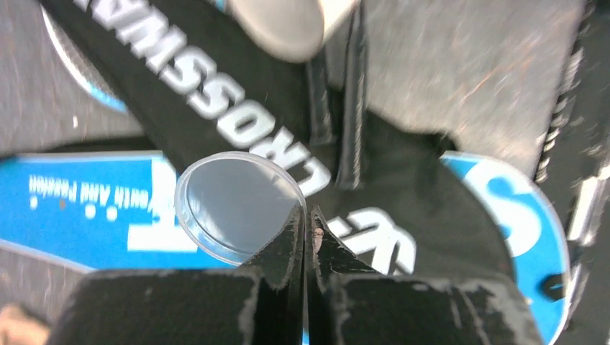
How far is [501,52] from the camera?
0.35 metres

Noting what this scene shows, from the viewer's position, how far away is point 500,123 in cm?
35.0

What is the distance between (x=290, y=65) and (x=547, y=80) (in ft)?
0.95

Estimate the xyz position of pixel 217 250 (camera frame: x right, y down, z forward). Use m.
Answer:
(-0.046, 0.039, 0.156)

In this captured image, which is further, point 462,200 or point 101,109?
point 101,109

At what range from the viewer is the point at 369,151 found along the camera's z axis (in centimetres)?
33.7

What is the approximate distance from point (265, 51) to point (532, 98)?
1.002 feet

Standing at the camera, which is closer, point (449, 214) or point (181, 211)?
point (181, 211)

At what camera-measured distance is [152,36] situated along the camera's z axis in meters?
0.34

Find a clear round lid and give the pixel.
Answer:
[234, 207]

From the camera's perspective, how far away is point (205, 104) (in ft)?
1.12

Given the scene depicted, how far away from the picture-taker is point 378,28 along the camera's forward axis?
0.36 metres

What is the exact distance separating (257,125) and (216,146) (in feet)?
0.17

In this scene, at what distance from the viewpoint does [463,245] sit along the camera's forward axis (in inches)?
12.37

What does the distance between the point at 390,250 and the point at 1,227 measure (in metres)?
0.46

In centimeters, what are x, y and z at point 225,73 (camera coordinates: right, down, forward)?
(-9.3, -11.0, 34.0)

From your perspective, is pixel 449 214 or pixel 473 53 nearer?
pixel 449 214

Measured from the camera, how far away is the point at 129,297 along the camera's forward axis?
0.105 feet
